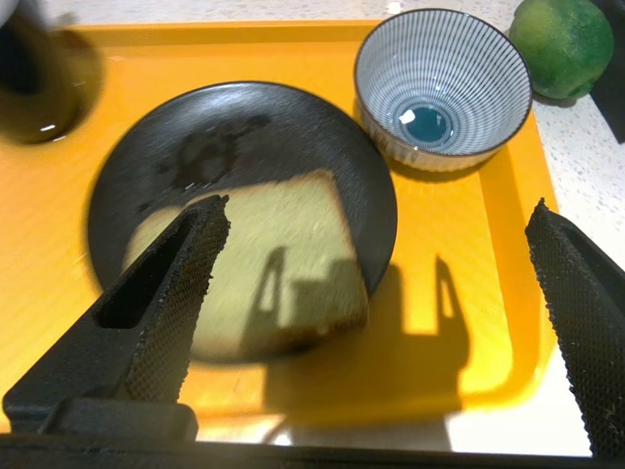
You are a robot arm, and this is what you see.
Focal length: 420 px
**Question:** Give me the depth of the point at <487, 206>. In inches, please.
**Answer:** 11.6 inches.

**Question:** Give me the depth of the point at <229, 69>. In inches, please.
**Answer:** 13.0 inches.

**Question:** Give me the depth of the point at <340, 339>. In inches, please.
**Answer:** 10.5 inches.

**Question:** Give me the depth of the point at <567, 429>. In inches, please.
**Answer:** 9.7 inches.

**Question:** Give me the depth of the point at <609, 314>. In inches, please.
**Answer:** 3.0 inches.

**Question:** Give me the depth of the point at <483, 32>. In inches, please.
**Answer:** 10.7 inches.

